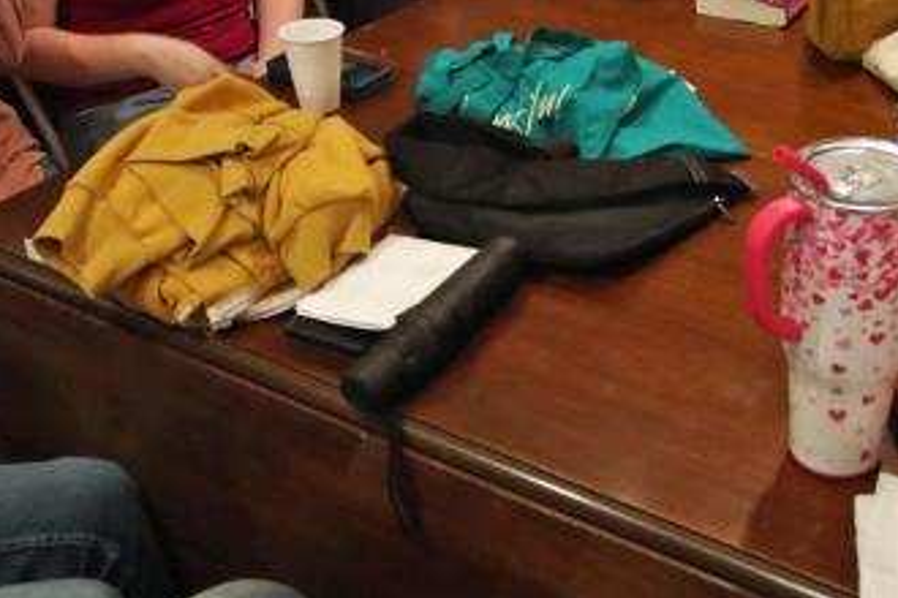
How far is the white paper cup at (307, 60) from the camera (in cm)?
153.8
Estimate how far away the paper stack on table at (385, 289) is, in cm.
123.3
